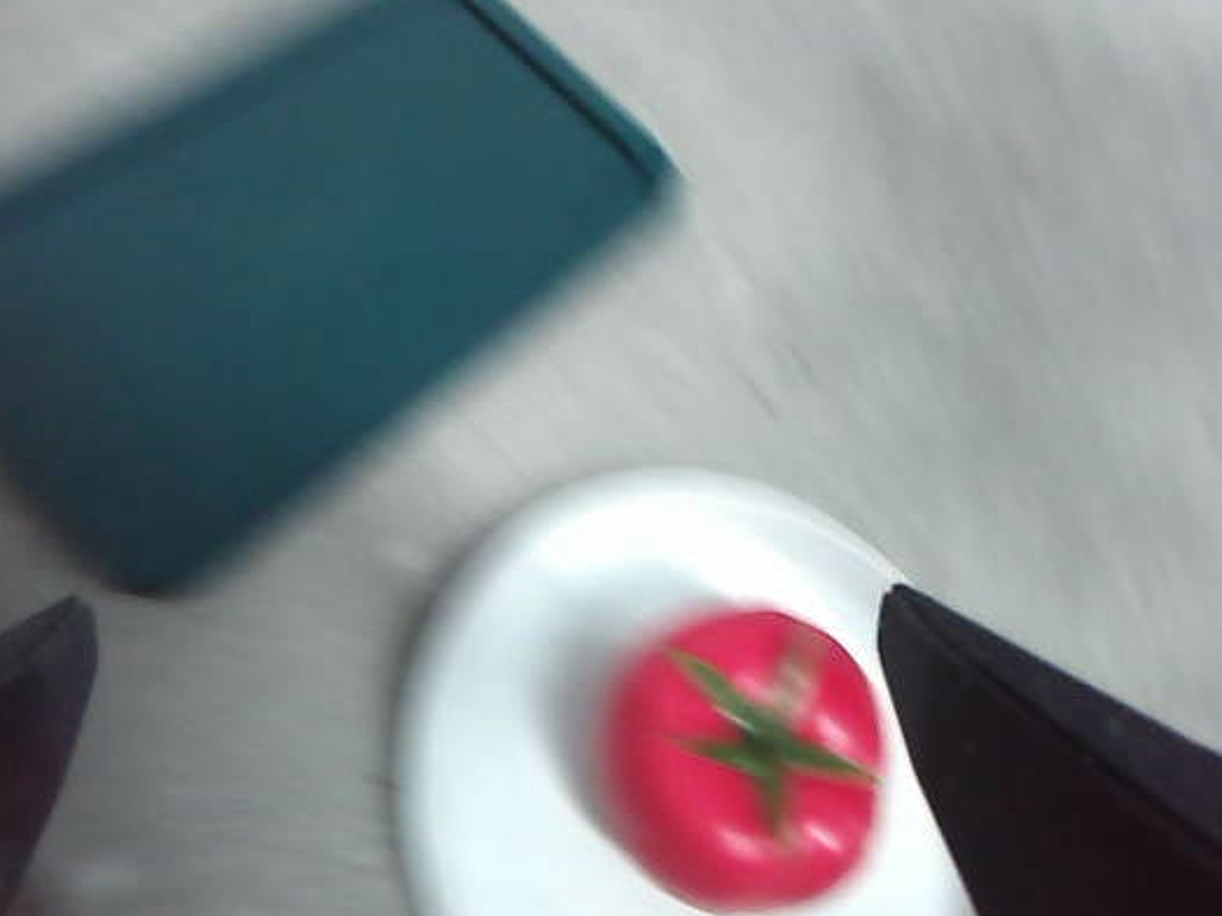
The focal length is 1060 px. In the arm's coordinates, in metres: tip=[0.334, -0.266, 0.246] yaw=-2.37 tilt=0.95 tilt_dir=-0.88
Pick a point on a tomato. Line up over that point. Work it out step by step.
Tomato: at (741, 744)
Spot straight below the gripper: (422, 887)
Offset right in the image ~ 0.080 m
Offset up in the image ~ 0.028 m
Image right, in the arm's axes = (cos(yaw), sin(yaw)) = (cos(-2.37), sin(-2.37)) = (-0.717, -0.697)
Image up, in the arm's axes = (-sin(yaw), cos(yaw)) = (0.697, -0.717)
Move = offset right * image right + offset up * image up = 0.080 * (-0.717, -0.697) + 0.028 * (0.697, -0.717) = (-0.038, -0.076) m
Target = tip + move = (0.334, -0.266) + (-0.038, -0.076) = (0.296, -0.342) m
Distance to move = sqrt((-0.038)**2 + (-0.076)**2) = 0.085 m
Lined up already (within 0.02 m)? 0.085 >= 0.02, so no
